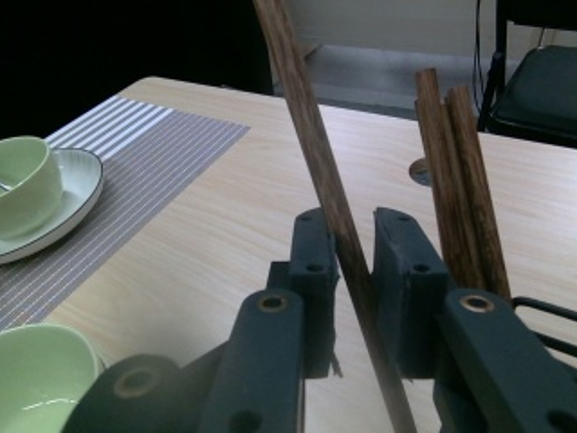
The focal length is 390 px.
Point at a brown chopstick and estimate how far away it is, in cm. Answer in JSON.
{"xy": [469, 233], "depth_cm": 13.9}
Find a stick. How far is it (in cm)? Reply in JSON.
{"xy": [363, 287], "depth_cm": 9.9}
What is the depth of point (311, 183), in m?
0.426
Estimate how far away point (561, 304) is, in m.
0.289
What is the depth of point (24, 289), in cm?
37.3
